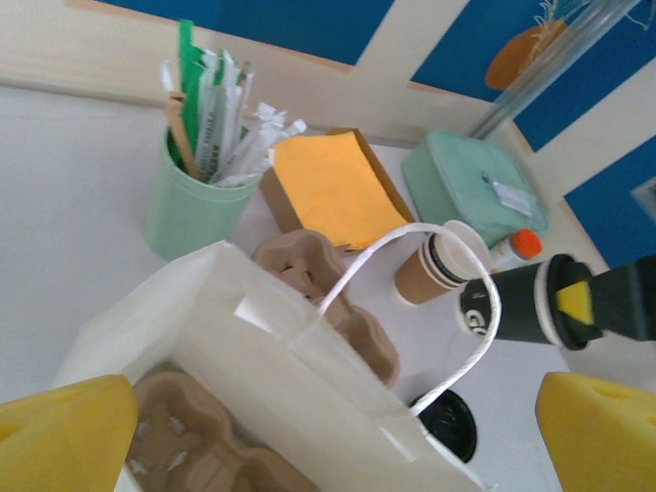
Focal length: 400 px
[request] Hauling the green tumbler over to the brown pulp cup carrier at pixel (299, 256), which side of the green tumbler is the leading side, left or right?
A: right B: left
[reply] A
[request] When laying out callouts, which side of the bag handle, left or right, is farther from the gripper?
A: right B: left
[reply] A
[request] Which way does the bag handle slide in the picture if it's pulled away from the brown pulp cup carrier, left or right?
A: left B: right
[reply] B
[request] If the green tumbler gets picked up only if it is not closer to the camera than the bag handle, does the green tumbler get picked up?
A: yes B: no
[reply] A
